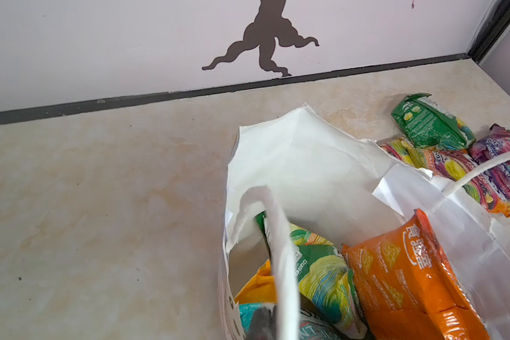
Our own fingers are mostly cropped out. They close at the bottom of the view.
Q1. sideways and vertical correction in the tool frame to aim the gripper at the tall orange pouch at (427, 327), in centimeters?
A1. right 10.6 cm; down 9.7 cm

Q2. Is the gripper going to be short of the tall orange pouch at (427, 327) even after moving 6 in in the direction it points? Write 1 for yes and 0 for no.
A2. 0

